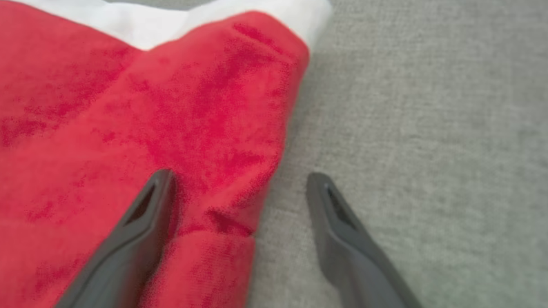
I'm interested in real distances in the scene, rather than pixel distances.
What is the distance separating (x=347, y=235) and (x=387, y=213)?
1.8cm

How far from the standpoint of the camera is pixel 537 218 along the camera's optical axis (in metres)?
0.084

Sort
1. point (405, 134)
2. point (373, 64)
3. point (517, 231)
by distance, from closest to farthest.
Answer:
point (517, 231), point (405, 134), point (373, 64)

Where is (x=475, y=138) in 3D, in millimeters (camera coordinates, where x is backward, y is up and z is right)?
(-100, 4, 57)

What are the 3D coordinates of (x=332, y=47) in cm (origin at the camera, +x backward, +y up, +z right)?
(-13.8, 4.3, 2.3)

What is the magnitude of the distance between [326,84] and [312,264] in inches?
2.63

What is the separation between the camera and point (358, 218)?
93mm

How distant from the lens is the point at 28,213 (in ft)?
0.316

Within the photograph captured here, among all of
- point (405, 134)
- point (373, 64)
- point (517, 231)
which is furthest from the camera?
point (373, 64)

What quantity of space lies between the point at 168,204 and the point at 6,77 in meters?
0.077

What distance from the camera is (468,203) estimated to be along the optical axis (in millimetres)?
89

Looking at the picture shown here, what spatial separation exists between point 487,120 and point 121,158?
11.1 cm

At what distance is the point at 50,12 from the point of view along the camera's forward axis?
12.6cm

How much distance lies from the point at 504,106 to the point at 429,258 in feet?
0.175

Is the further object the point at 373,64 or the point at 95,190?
the point at 373,64

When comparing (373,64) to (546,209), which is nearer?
(546,209)

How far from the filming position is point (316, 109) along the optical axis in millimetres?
120

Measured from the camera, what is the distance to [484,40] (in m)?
0.122

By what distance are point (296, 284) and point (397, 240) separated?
28mm

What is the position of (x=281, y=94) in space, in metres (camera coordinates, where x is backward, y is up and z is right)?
(-0.098, 0.017, 0.002)

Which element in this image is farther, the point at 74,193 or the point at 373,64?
the point at 373,64

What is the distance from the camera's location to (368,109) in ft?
0.377

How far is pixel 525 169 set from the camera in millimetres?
91
